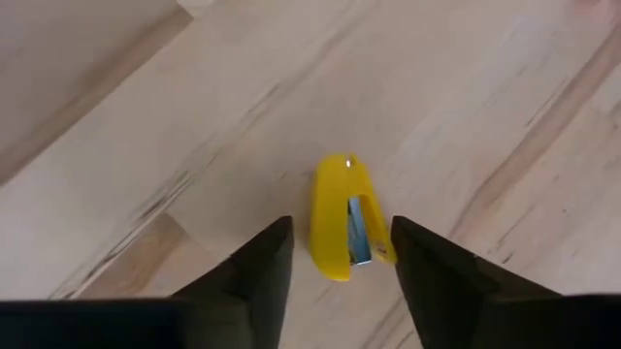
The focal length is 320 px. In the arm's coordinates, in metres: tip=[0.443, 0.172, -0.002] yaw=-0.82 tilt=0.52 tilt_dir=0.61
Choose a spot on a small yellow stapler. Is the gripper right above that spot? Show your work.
Small yellow stapler: pixel (337, 228)
Spot straight below the gripper: (346, 228)
Offset right in the picture ≈ -0.005 m
Offset up in the picture ≈ 0.001 m
Picture right, in the arm's axes = (cos(yaw), sin(yaw)) = (cos(-0.82), sin(-0.82)) = (0.682, -0.731)
Picture up, in the arm's axes = (-sin(yaw), cos(yaw)) = (0.731, 0.682)
Move = offset right · picture right + offset up · picture up = -0.005 · (0.682, -0.731) + 0.001 · (0.731, 0.682) = (-0.003, 0.004) m
Target = tip + move = (0.443, 0.172) + (-0.003, 0.004) = (0.440, 0.176) m
Distance to move = √((-0.003)² + 0.004²) = 0.005 m
Lined up (within 0.02 m)? 0.005 < 0.02, so yes
